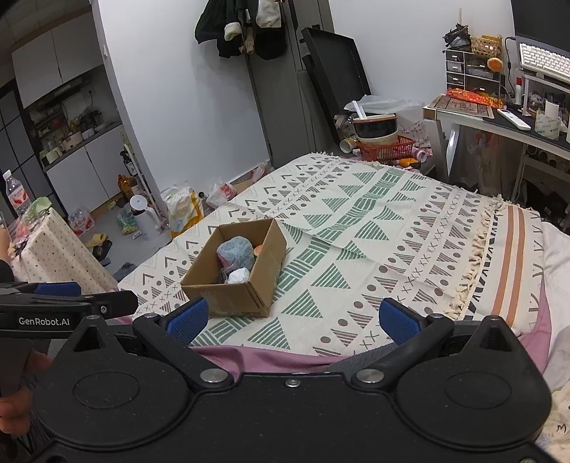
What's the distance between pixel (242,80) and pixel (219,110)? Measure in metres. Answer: 0.29 m
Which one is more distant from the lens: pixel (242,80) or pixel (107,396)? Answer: Pixel (242,80)
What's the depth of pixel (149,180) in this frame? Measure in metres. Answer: 1.54 m
